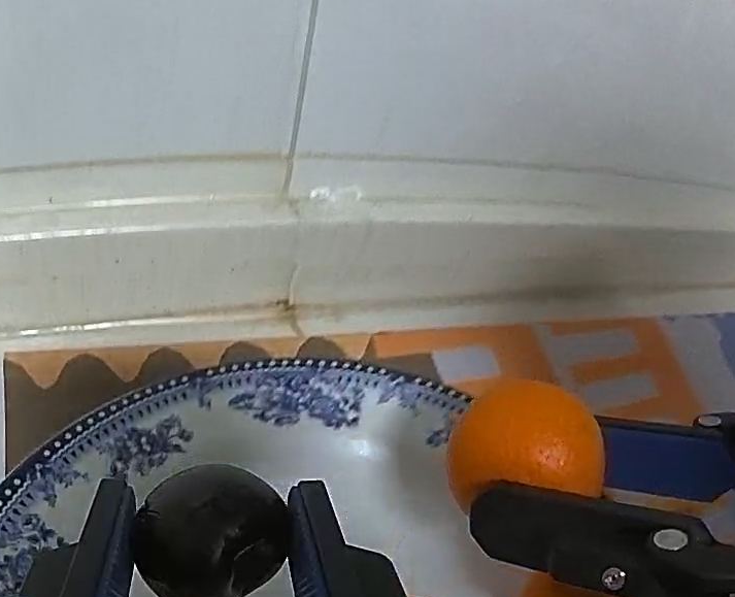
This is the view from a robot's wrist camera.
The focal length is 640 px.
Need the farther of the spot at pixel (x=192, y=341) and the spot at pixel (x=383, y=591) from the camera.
the spot at pixel (x=192, y=341)
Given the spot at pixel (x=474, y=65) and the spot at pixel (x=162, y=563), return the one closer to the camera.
the spot at pixel (x=162, y=563)
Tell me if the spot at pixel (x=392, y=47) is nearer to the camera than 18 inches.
yes
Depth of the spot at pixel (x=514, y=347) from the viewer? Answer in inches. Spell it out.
ten inches
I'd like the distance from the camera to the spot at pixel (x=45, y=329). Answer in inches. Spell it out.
eight inches
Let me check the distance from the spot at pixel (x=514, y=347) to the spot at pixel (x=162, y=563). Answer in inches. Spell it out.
eight inches
